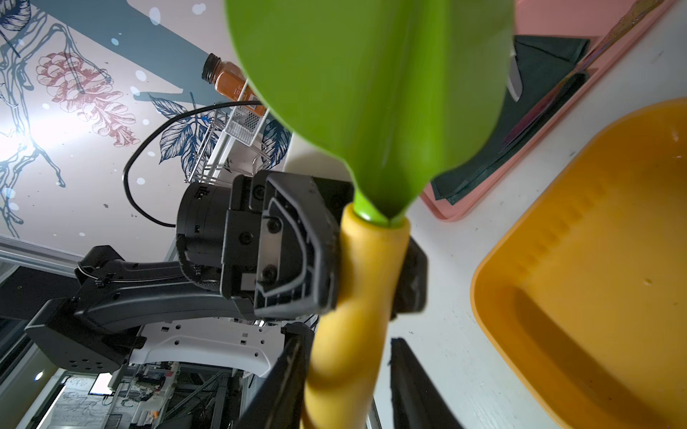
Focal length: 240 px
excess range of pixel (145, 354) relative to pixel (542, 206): 65 mm
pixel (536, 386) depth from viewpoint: 205 mm
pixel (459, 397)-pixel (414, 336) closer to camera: pixel (459, 397)
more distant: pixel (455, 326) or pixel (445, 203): pixel (445, 203)
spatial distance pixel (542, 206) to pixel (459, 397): 225 mm
